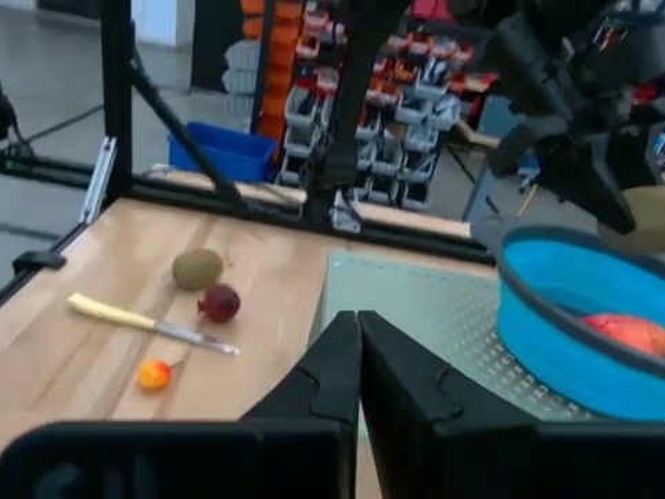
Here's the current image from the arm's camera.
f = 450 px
[request] i need the depth for the spot at pixel (18, 284)
In meters, please. Roughly is fine.
[reply] Around 0.54 metres.
[request] What's the range from the camera to the spot at pixel (173, 194) in meters? Roughly is fine.
[reply] Around 0.81 metres.
[request] Give me the depth of the spot at pixel (509, 43). In meters, please. Roughly is fine.
[reply] Around 0.40 metres.
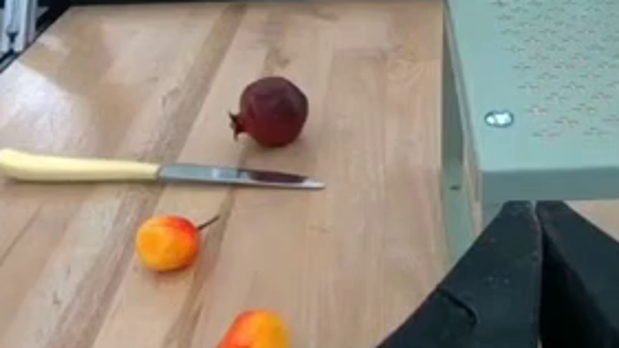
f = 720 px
[request] i need the depth for the spot at pixel (327, 29)
In meters, please. Roughly is fine.
[reply] Around 0.68 metres.
[request] What's the range from the camera to the spot at pixel (177, 20) in meters? Roughly is fine.
[reply] Around 0.73 metres.
[request] Give me the depth of the spot at pixel (42, 18). In meters, please. Roughly is fine.
[reply] Around 0.75 metres.
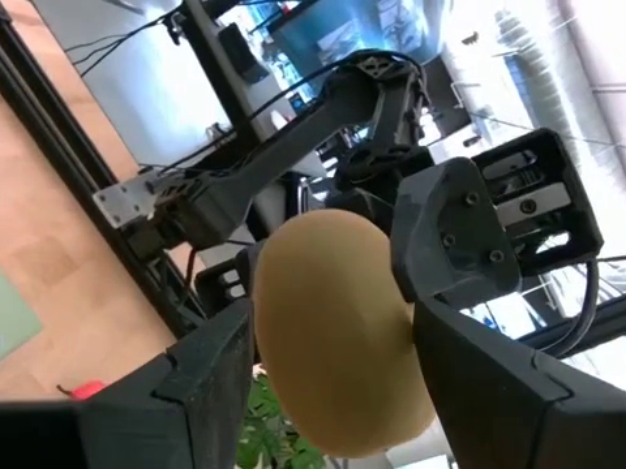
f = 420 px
[request] i need the depth for the spot at pixel (458, 397)
In meters, please. Roughly is fine.
[reply] Around 0.08 metres.
[request] What's the range from the camera to the spot at pixel (128, 90) in meters? Roughly is fine.
[reply] Around 2.71 metres.
[request] Give me the depth of the spot at pixel (597, 64). In meters, please. Roughly is fine.
[reply] Around 3.59 metres.
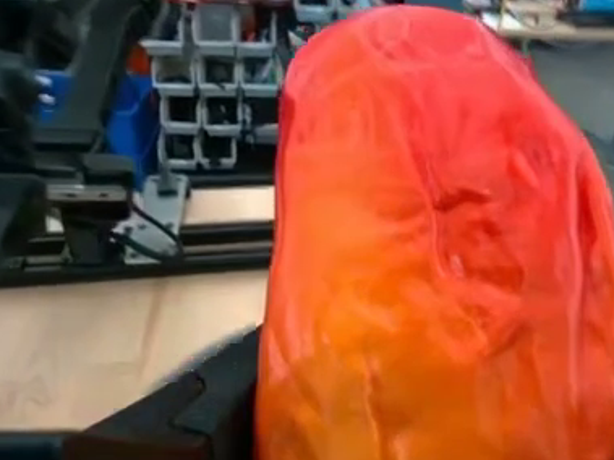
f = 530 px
[request] i need the depth for the spot at pixel (98, 2)
In meters, please. Roughly is fine.
[reply] Around 0.61 metres.
[request] What's the range from the camera to the spot at pixel (198, 208) in meters? Roughly is fine.
[reply] Around 0.69 metres.
[request] Give me the depth of the spot at pixel (566, 38). In meters, please. Roughly is fine.
[reply] Around 2.02 metres.
